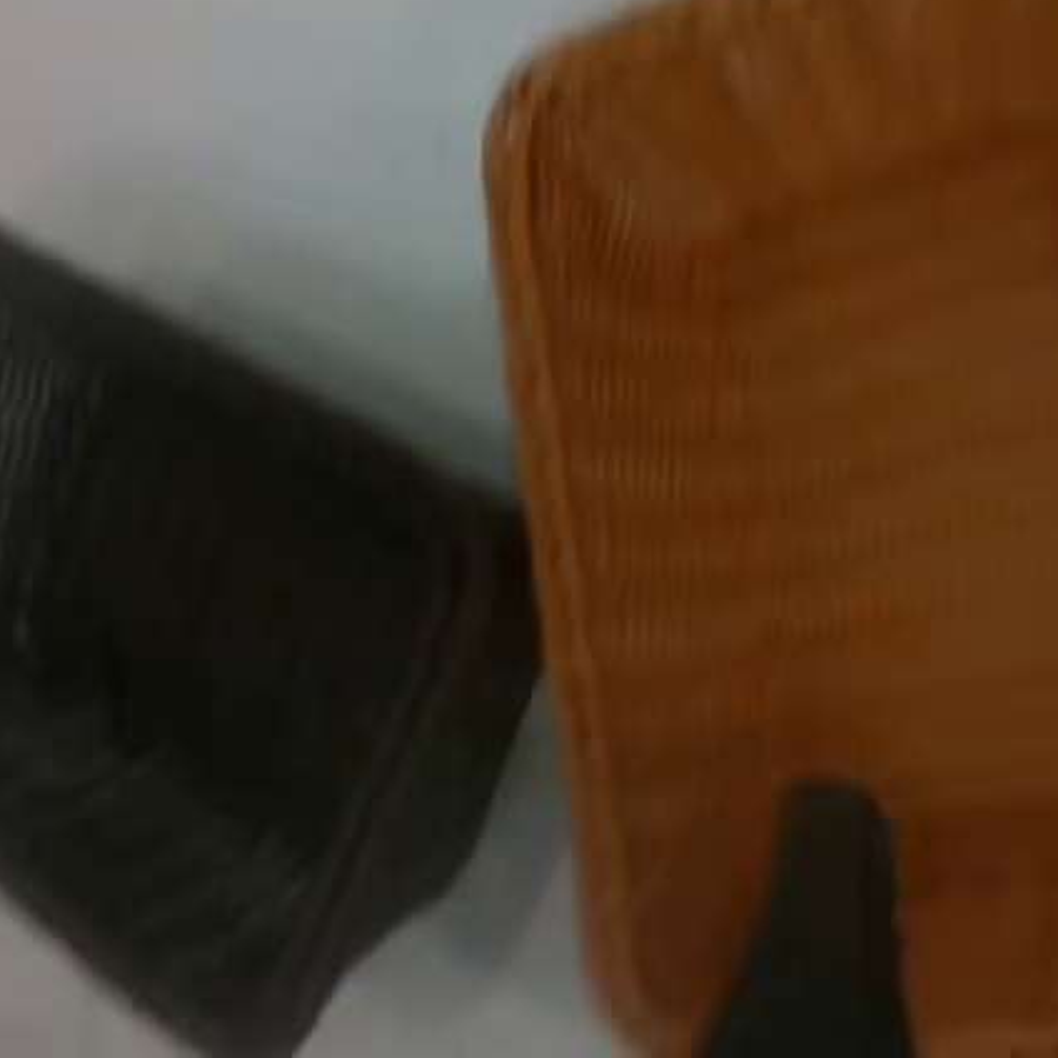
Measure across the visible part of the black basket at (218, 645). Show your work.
Actual span ≈ 18.6 cm
Edges: (3, 882), (274, 384)
Span in the image = √((274 − 3)² + (882 − 384)²) = 567 px
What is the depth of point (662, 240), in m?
0.508
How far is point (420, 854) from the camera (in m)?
0.485
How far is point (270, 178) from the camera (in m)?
0.642
